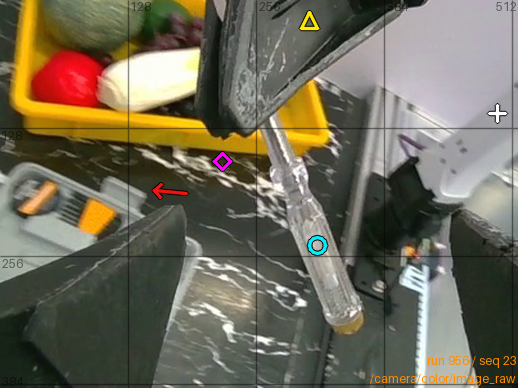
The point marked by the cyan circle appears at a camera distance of 7.0 inches.
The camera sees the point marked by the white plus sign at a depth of 19.0 inches.
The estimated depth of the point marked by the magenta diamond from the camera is 26.1 inches.
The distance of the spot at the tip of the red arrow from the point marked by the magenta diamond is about 4.0 inches.
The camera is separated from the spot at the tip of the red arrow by 23.7 inches.
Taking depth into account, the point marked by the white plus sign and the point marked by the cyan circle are 15.3 inches apart.
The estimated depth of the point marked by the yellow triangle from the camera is 6.2 inches.
